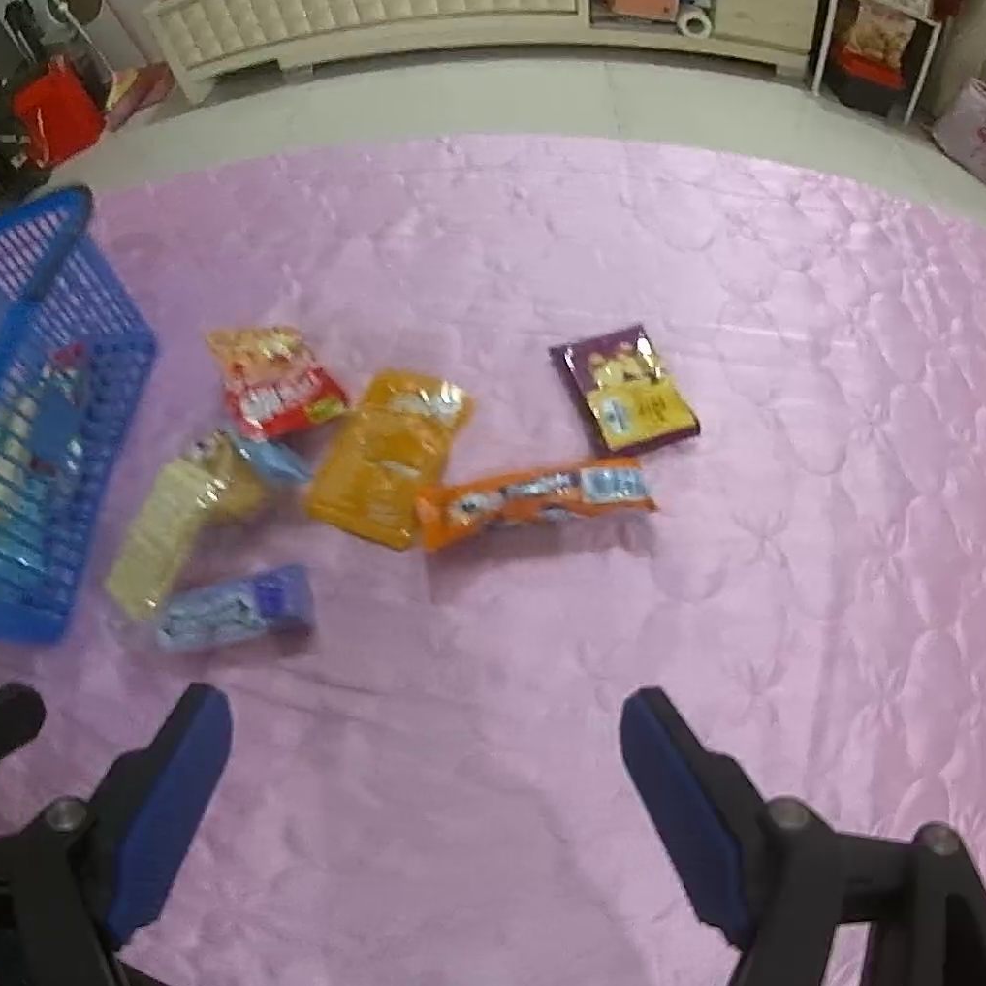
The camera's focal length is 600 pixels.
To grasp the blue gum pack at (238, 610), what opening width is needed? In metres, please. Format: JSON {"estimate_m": 0.031}
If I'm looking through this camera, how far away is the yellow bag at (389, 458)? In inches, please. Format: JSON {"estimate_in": 11.4}
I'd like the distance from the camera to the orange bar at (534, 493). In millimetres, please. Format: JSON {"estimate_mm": 252}
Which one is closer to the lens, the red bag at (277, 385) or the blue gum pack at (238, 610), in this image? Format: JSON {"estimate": "blue gum pack"}
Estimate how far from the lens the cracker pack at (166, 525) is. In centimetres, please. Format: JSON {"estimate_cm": 27.4}
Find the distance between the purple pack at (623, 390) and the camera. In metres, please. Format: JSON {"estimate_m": 0.270}
